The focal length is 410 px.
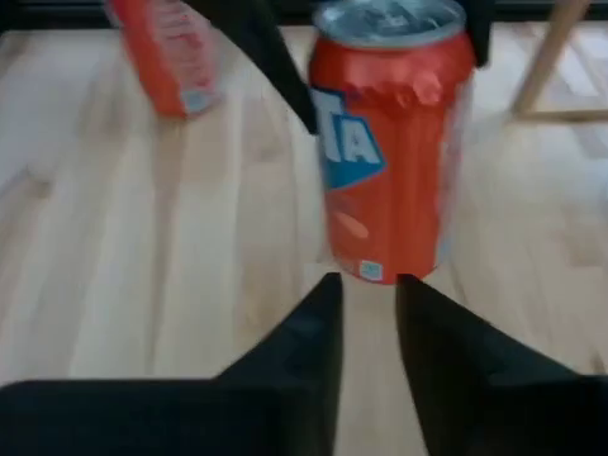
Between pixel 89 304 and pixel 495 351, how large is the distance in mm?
255

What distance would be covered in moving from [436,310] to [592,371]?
8.41 inches

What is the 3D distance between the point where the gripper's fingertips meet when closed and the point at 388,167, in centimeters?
5.8

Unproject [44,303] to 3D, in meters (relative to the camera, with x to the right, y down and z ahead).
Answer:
(-0.156, 0.046, 0.261)

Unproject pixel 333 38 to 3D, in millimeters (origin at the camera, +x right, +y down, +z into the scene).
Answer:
(10, -61, 131)

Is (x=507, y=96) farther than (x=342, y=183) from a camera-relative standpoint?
Yes

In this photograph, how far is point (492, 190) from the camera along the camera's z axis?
29.9 centimetres

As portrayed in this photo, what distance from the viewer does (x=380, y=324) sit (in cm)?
24.6

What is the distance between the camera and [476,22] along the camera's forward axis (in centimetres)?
14.0

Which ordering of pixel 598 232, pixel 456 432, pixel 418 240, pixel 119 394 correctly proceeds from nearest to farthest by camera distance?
pixel 119 394 < pixel 456 432 < pixel 418 240 < pixel 598 232

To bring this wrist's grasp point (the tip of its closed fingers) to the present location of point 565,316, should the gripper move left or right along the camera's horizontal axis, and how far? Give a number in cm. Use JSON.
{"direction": "right", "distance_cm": 14.4}

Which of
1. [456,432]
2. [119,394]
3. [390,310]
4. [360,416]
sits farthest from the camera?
[390,310]

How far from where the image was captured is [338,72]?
0.435 feet

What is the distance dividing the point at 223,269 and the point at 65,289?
0.097 metres

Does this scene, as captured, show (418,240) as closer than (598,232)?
Yes

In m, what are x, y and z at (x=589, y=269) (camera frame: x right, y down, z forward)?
(0.193, 0.028, 0.260)

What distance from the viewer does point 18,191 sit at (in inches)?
12.19

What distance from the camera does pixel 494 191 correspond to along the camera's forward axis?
29.8 cm

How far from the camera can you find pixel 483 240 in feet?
0.904

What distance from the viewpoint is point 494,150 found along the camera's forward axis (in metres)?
0.320

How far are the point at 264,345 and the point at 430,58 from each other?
0.105m

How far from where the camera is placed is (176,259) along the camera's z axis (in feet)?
0.904

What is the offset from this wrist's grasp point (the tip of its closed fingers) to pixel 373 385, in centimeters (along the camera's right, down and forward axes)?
(1.9, 7.0, 11.9)

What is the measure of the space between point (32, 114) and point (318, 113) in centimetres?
31.1

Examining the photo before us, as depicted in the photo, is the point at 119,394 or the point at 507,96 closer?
the point at 119,394

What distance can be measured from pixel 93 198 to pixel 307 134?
0.540 feet

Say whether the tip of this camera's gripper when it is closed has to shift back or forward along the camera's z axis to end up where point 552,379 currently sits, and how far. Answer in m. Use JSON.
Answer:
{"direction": "back", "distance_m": 0.054}
